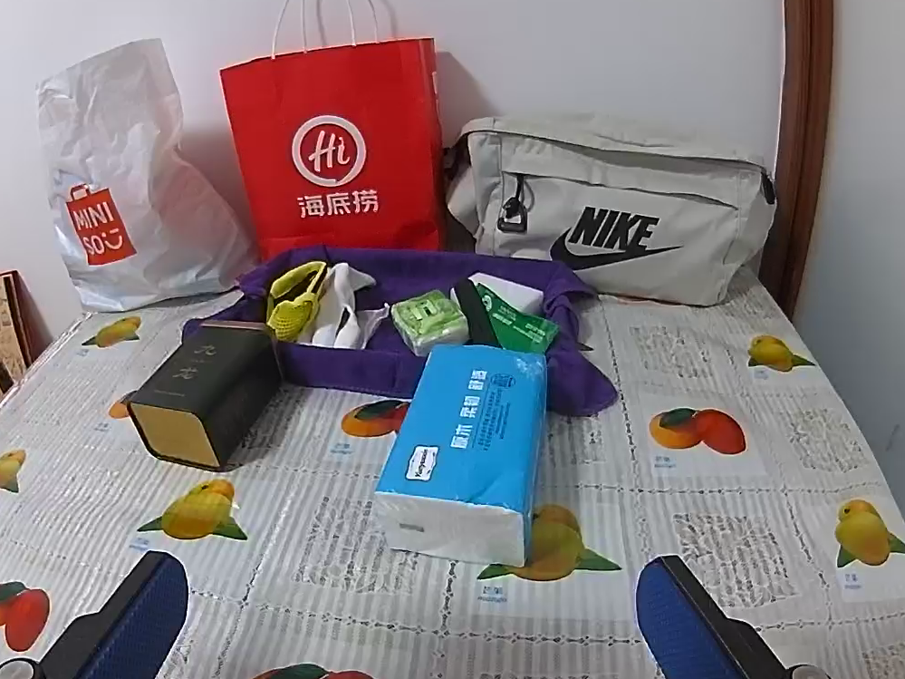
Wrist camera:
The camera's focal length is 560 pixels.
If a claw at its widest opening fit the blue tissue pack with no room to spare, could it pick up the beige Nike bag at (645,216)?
No.

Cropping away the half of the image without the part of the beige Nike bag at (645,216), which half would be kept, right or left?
Right.

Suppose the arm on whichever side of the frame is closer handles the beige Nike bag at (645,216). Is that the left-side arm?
No.

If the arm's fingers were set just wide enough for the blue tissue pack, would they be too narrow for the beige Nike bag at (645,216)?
Yes.

